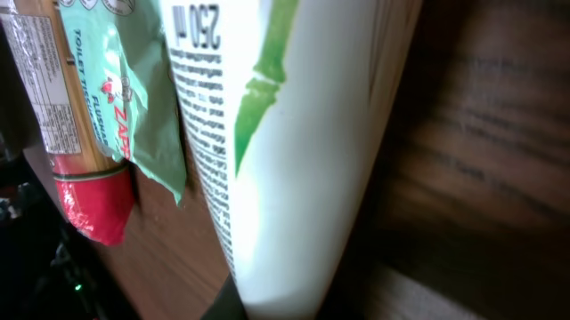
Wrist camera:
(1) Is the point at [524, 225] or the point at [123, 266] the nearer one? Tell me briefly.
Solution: The point at [524, 225] is closest.
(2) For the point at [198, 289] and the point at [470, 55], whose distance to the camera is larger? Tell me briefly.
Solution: The point at [198, 289] sits farther back.
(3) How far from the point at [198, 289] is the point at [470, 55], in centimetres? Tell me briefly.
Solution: Roughly 20.5 cm.
